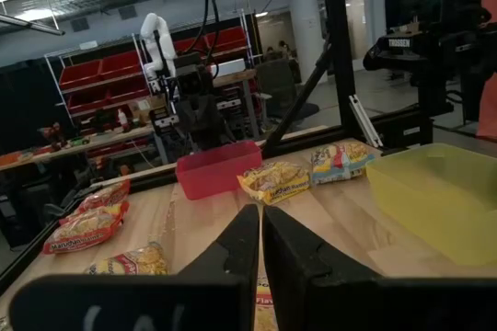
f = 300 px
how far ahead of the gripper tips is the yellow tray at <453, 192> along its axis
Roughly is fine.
30 cm
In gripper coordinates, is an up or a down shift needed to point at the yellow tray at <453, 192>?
down
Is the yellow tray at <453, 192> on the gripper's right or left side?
right
